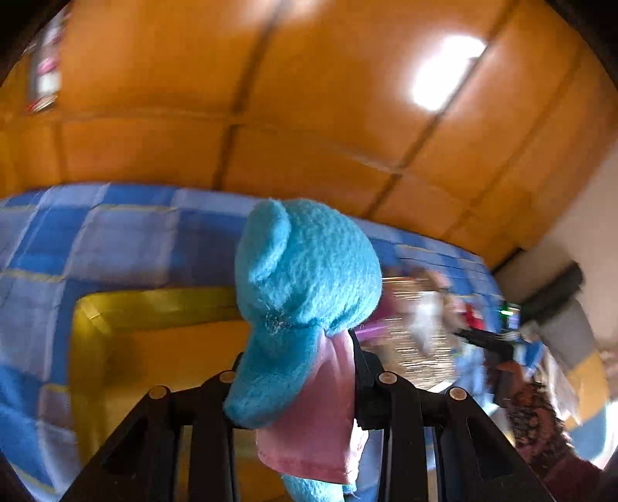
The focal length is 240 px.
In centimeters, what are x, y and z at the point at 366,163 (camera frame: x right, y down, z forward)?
(12.8, -22.8, 45.8)

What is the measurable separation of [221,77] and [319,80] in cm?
15.7

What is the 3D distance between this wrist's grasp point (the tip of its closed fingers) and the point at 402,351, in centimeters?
16.1

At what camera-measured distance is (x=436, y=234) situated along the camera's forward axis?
2.416 feet

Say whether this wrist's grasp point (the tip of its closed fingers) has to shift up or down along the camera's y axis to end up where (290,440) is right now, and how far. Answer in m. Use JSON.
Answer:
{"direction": "down", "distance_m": 0.027}

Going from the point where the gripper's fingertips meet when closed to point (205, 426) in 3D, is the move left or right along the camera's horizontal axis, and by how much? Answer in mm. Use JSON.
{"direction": "left", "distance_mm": 30}

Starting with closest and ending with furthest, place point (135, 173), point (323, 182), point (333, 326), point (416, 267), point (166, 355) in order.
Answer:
point (333, 326) → point (166, 355) → point (135, 173) → point (323, 182) → point (416, 267)

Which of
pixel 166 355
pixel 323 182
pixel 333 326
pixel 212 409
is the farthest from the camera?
pixel 323 182

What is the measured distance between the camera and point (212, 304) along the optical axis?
26.2 cm

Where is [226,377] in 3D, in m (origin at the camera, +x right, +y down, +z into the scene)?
(-0.031, 0.041, 0.081)

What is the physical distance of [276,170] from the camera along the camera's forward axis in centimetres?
43.0

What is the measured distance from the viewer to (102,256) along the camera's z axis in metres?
0.253

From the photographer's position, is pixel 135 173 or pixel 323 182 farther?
pixel 323 182

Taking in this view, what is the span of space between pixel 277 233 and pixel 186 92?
14.60 inches

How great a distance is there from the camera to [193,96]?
269mm

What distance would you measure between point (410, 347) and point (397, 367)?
29 mm

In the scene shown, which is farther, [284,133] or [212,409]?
[284,133]

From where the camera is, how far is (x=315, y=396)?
77 millimetres

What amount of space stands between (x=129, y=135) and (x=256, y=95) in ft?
0.766

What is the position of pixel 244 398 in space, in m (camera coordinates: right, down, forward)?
(-0.020, 0.040, 0.065)

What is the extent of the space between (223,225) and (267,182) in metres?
0.139

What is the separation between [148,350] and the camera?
223 mm

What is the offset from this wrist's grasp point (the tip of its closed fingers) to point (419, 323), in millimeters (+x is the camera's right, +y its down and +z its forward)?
(134, 28, 123)

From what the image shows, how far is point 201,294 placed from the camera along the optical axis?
0.810 feet

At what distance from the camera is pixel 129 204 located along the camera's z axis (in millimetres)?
321

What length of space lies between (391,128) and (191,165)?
39.6 centimetres

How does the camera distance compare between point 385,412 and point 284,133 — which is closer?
point 385,412
